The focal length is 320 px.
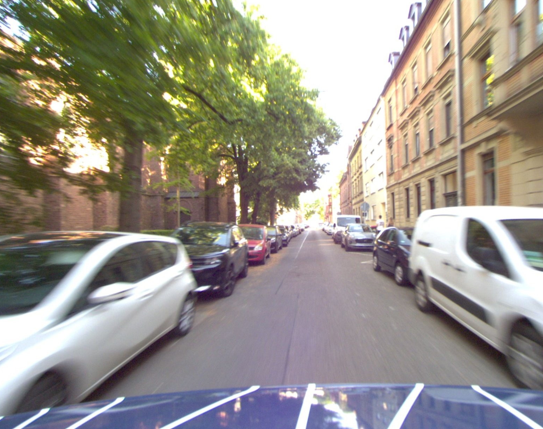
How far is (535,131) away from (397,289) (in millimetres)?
5819

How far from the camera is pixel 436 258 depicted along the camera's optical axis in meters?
4.57

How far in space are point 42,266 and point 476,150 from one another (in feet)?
43.1

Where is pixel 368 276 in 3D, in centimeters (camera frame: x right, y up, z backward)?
(314, -197, -986)

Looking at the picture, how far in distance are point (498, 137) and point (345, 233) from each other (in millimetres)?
9844

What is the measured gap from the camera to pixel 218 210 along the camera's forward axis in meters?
42.2

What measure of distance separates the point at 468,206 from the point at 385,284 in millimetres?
6427

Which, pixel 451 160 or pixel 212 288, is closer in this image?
pixel 212 288

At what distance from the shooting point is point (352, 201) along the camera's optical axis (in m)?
49.0

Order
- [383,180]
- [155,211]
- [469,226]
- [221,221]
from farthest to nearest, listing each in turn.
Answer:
[221,221], [155,211], [383,180], [469,226]

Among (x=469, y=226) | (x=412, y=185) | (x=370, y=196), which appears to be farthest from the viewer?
(x=370, y=196)

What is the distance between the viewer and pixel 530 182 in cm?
816

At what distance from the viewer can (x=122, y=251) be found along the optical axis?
3.80 m

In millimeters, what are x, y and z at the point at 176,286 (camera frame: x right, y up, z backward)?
(-1287, -1018, -4653)

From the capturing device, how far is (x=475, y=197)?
1148 centimetres

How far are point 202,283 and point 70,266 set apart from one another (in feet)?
11.5

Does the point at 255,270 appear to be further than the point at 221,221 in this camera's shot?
No

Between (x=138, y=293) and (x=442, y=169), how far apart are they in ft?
48.2

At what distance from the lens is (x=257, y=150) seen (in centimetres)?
1866

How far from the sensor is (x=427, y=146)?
1646 centimetres

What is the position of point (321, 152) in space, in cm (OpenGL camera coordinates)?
(484, 566, -2936)

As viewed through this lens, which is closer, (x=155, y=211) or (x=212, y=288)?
(x=212, y=288)

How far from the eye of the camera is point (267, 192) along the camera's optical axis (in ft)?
126
